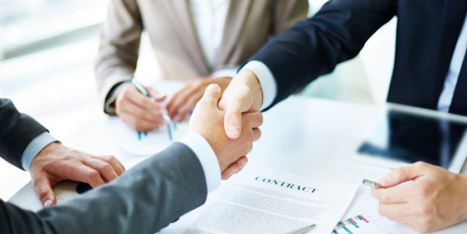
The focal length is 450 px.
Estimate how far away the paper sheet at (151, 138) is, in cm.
120.8
